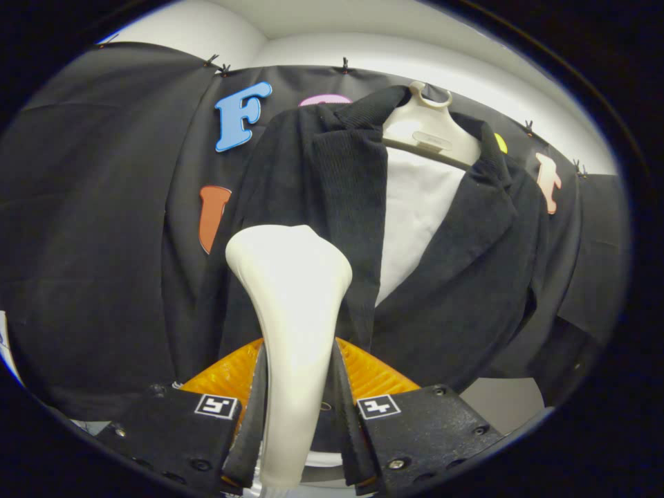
From the viewpoint, the point at column 241, row 104 is farther than the point at column 169, row 111 by approximately 6 inches.
The z-distance from the camera to the dark jacket near column 478, row 277 is 7 inches.
The distance between the lens and the white shirt near column 415, row 214 is 8 inches.
The point at column 158, row 342 appears at a camera distance of 26 inches.
The actual distance between the dark jacket near column 478, row 277 and the white shirt near column 415, row 214 is close to 4 inches.
From the lens, the point at column 401, row 330 is about 8 inches away.
Comparing the point at column 242, row 126 with the point at column 333, row 107, the nearer to the camera is the point at column 333, row 107.
